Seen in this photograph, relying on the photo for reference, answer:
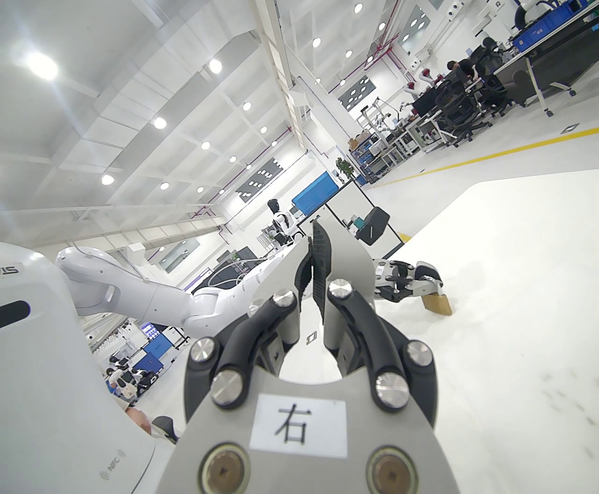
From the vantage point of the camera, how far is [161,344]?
4.605m

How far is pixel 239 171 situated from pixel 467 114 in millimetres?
5198

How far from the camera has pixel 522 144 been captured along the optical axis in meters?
2.175

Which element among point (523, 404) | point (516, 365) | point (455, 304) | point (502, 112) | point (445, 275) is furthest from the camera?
point (502, 112)

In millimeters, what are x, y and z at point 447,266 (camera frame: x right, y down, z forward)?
(285, 62, 438)

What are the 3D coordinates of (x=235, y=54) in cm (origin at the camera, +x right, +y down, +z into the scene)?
(-105.8, -275.7, 323.4)

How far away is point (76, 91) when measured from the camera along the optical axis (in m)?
2.134

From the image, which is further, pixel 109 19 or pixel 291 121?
pixel 291 121

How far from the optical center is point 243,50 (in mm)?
3233

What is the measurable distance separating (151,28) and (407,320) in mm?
3458

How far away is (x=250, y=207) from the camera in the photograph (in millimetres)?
6020

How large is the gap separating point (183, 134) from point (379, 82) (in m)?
5.378

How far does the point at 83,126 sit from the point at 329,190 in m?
3.115

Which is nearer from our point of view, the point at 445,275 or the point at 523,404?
the point at 523,404

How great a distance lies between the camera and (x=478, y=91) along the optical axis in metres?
3.649

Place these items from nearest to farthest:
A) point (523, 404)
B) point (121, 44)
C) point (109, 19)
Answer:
point (523, 404) < point (109, 19) < point (121, 44)

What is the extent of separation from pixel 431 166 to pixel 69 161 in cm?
574.7

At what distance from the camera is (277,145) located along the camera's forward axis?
20.024 feet

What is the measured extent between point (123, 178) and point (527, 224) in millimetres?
4888

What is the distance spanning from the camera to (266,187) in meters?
6.020

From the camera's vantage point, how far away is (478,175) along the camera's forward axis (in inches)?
94.57

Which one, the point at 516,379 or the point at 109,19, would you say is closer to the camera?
the point at 516,379

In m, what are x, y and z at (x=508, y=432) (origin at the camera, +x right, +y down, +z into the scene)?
(0.190, 0.184, 0.184)
